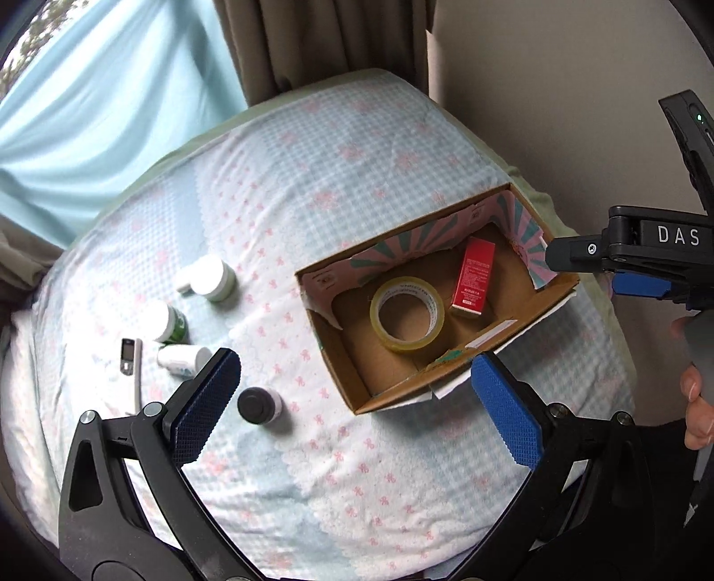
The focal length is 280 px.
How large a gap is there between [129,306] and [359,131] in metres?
0.625

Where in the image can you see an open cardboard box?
[339, 358]

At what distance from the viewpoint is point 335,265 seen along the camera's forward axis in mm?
333

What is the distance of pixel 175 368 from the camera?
34.9cm

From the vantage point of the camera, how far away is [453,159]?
18.92 inches

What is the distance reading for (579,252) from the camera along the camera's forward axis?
4.12 inches

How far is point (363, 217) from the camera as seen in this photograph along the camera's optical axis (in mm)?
451

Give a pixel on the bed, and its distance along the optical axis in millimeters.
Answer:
(313, 469), 313 millimeters

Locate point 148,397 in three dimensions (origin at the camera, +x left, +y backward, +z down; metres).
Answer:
(0.391, -0.365, 0.229)

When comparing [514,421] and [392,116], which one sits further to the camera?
[392,116]

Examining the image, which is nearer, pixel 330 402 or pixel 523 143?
pixel 330 402

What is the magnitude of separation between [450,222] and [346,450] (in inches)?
13.38

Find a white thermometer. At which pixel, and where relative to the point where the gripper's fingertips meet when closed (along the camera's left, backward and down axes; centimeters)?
(130, 367), offset (43.6, -24.2, 14.3)

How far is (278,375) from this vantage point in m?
0.375

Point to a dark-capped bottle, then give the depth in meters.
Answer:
[259,406], 0.320 meters

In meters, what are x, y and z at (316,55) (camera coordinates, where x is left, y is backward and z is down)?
(0.122, -0.610, -0.636)

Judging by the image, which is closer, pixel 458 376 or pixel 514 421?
pixel 514 421

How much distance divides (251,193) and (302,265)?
0.663 feet

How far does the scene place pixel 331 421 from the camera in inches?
13.47

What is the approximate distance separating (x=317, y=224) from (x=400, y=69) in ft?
2.137

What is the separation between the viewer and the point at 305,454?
325 millimetres

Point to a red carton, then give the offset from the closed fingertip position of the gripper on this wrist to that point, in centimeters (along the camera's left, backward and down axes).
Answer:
(474, 277), offset (-15.8, -21.9, -3.0)
